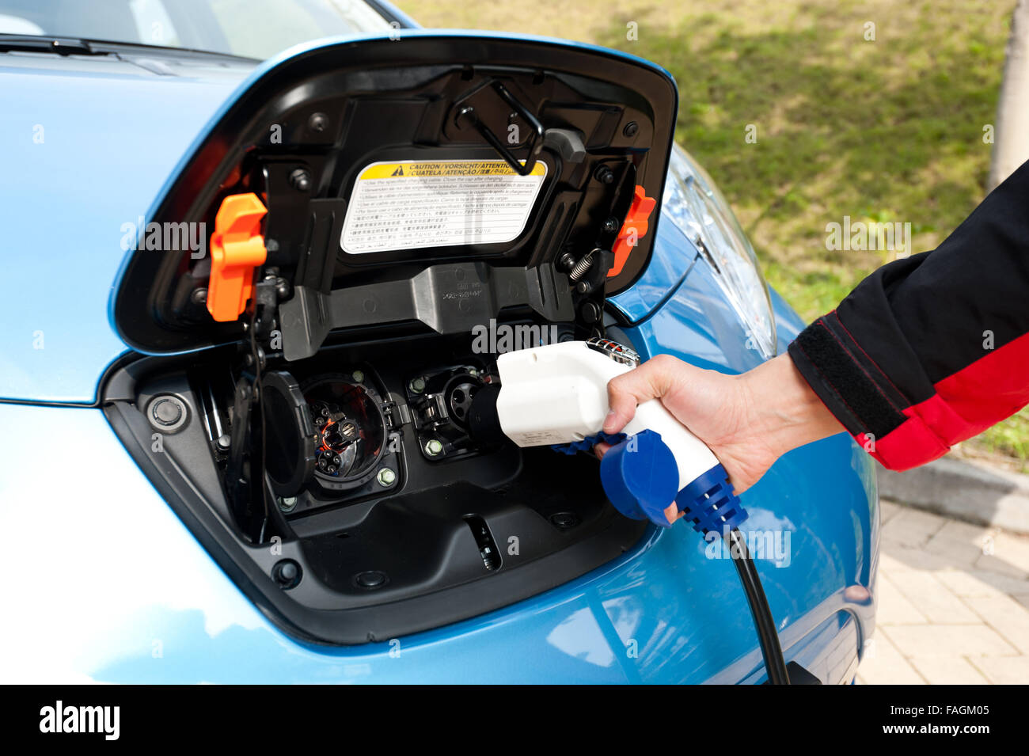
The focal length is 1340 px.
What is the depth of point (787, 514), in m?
0.926
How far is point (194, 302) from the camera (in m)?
0.761
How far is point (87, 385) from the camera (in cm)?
74.9
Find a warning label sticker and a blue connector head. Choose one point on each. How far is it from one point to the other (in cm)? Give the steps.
Warning label sticker: at (438, 203), depth ≈ 80.5 cm
Blue connector head: at (641, 477), depth ≈ 79.6 cm
Difference across the image ≈ 20.3 cm
Depth difference = 80.5 - 79.6 = 0.9 cm
Straight-line distance = sqrt(difference across the image^2 + depth difference^2) = sqrt(20.3^2 + 0.9^2) = 20.3 cm
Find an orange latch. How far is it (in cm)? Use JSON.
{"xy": [235, 255], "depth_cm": 72.7}
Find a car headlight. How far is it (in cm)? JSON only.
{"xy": [719, 246], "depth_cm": 111.5}
